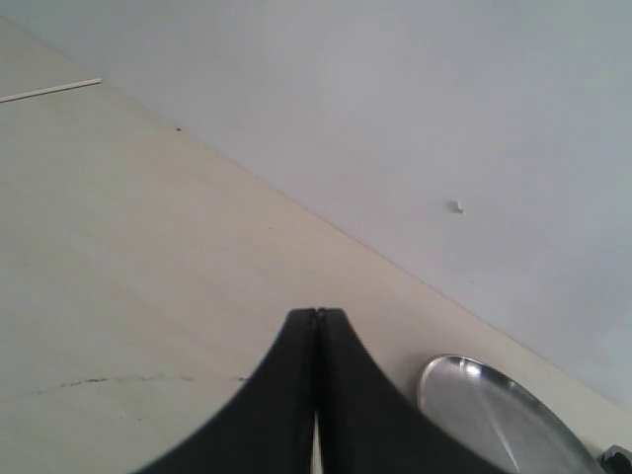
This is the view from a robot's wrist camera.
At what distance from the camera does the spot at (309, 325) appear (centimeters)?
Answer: 10.5 centimeters
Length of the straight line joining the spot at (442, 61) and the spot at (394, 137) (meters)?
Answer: 0.112 meters
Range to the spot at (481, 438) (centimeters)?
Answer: 49.5 centimeters
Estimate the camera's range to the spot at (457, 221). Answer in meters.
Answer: 0.686 meters
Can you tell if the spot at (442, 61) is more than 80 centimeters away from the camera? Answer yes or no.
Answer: No
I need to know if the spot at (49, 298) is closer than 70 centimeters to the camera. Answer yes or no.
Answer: Yes
